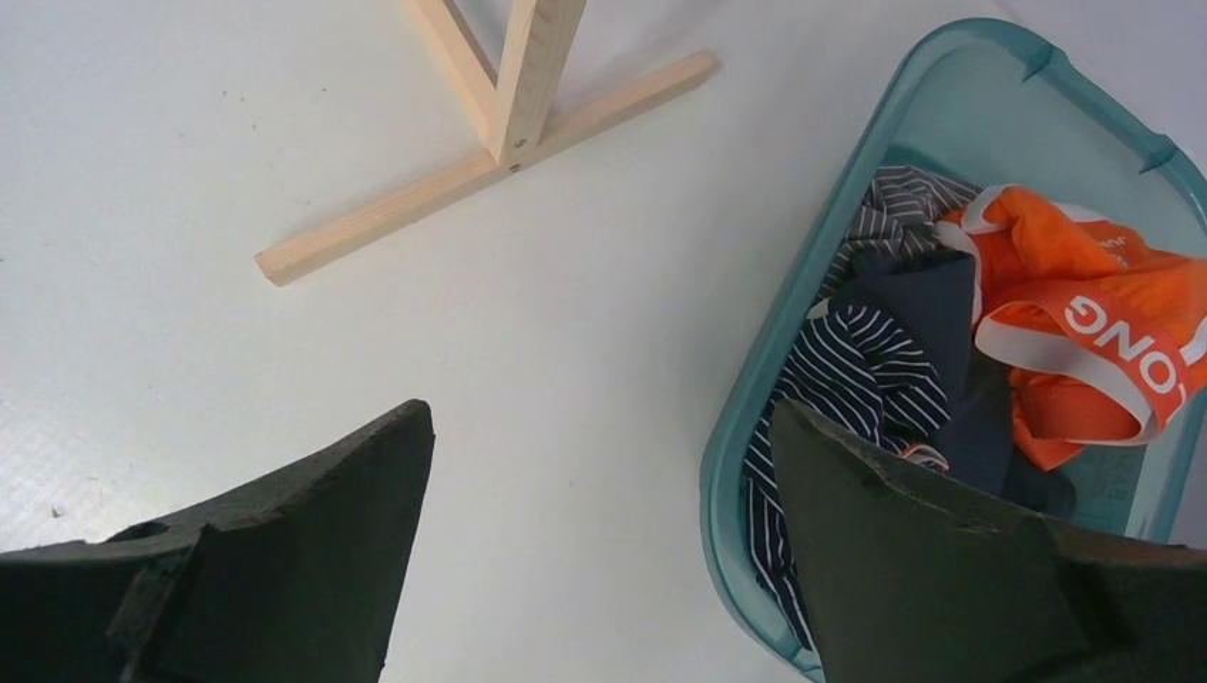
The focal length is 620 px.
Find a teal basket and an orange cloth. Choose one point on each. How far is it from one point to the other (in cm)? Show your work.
Teal basket: pixel (991, 114), depth ≈ 37.5 cm
Orange cloth: pixel (1092, 302), depth ≈ 31.5 cm
Gap across the image ≈ 12.1 cm
Depth gap = 37.5 − 31.5 = 6.0 cm
Straight-line distance = √(gap across the image² + depth gap²) = √(12.1² + 6.0²) = 13.5 cm
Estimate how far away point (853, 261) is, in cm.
34.4
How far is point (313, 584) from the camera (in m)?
0.087
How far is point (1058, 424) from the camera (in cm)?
33.8
